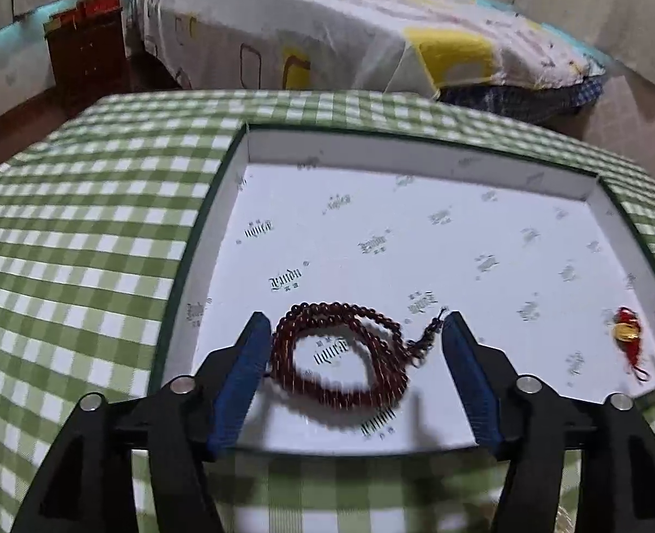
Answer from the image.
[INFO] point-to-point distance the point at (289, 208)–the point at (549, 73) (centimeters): 90.7
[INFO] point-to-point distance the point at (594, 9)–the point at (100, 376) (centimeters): 181.5
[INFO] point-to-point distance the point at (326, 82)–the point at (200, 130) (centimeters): 29.9
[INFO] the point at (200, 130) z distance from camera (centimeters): 26.9
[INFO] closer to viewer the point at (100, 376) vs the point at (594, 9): point at (100, 376)
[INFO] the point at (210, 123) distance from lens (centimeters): 27.6
